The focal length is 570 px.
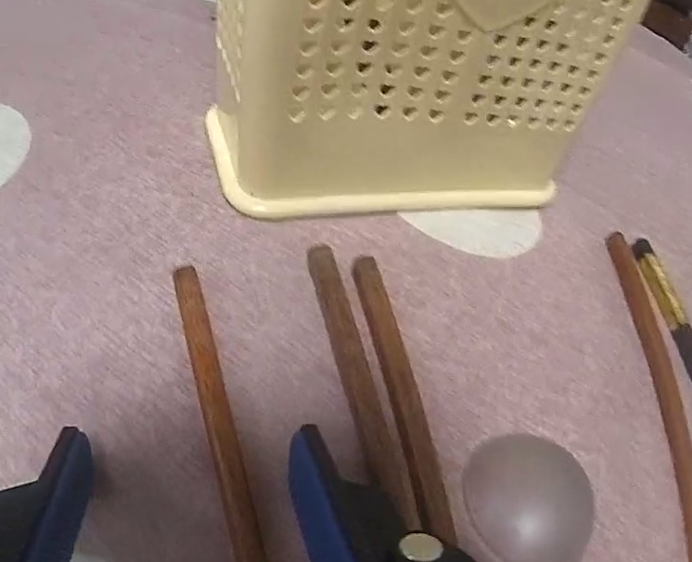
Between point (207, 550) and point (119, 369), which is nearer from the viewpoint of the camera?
point (207, 550)

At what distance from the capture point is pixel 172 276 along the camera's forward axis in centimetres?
15.4

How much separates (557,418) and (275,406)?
8.2cm

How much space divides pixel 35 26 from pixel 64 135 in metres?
0.106

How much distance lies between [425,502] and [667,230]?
18.2 centimetres

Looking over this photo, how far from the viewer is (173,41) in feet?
0.795

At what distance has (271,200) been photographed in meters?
0.175

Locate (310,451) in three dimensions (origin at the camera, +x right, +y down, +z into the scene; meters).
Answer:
(-0.006, 0.033, 0.109)

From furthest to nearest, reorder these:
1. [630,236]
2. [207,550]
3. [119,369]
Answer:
[630,236] → [119,369] → [207,550]

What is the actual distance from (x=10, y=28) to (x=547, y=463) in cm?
29.8

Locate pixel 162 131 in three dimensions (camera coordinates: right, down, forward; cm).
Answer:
(-6.5, -5.6, 19.6)

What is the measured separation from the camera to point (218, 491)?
11.9 centimetres

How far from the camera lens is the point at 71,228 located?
0.516ft

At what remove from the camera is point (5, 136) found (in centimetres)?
17.8

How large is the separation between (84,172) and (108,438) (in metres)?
0.097

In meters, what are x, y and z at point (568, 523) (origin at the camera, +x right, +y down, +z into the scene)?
(0.062, 0.061, 0.133)

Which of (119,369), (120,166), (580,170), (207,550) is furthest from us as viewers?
(580,170)

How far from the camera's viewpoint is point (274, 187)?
17.2cm

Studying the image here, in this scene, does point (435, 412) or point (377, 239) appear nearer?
point (435, 412)

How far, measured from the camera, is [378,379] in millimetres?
148

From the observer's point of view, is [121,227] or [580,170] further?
[580,170]

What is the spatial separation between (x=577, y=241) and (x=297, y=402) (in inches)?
5.16

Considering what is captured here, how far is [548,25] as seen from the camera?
0.152m
